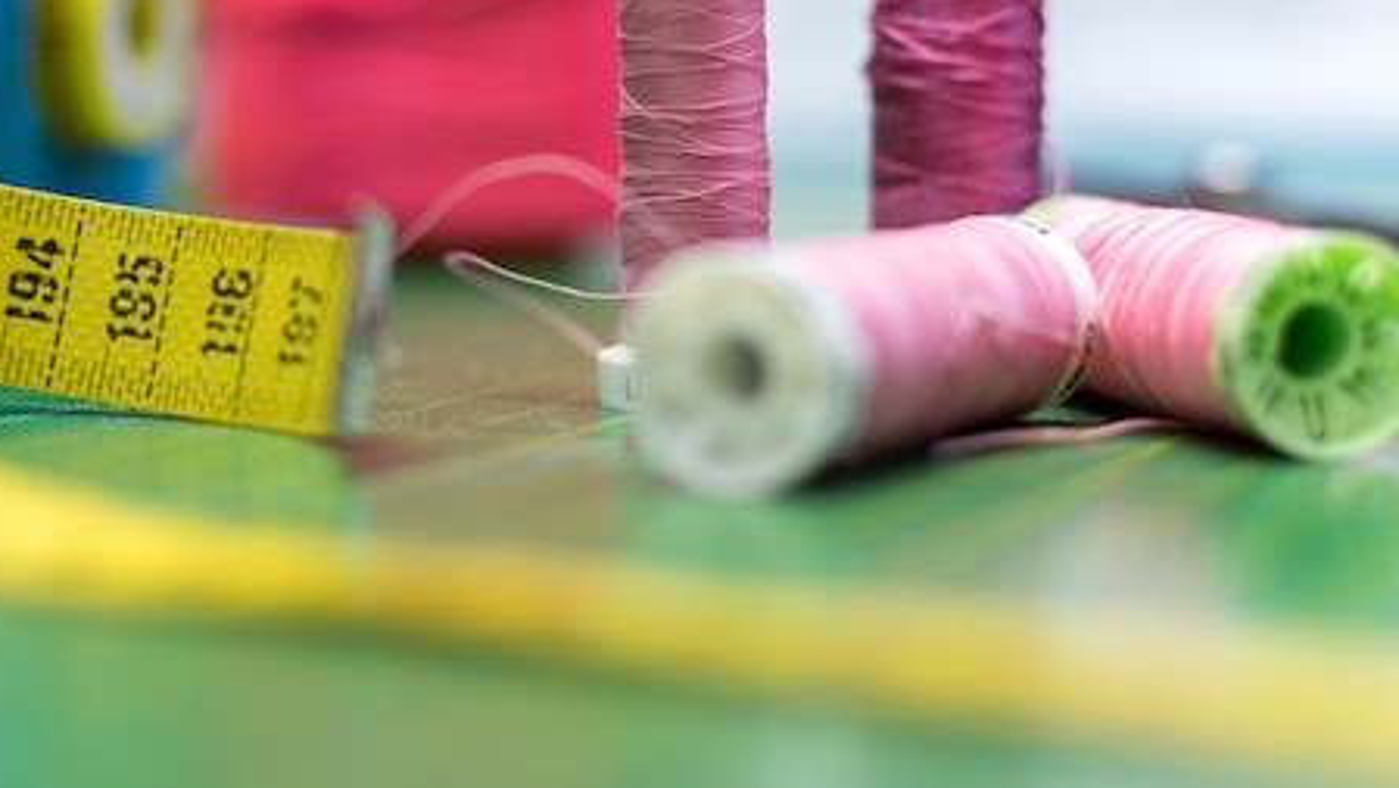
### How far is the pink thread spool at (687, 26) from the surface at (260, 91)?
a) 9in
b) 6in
b

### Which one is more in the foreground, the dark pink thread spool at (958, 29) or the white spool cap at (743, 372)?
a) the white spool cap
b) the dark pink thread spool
a

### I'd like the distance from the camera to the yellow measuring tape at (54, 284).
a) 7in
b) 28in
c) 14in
c

